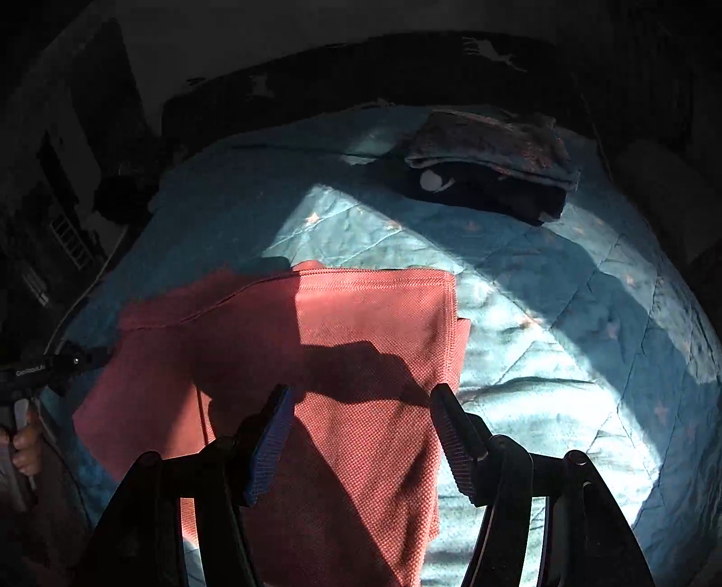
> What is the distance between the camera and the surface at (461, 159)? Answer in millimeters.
275
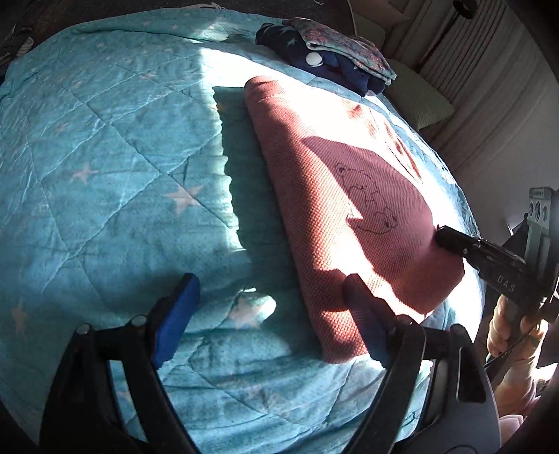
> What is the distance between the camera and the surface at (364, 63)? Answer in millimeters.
304
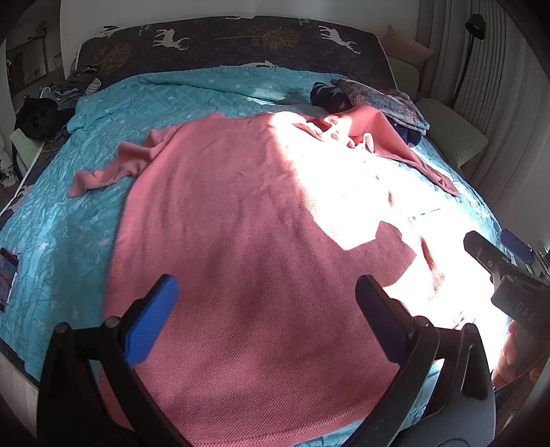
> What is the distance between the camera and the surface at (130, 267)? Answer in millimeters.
175
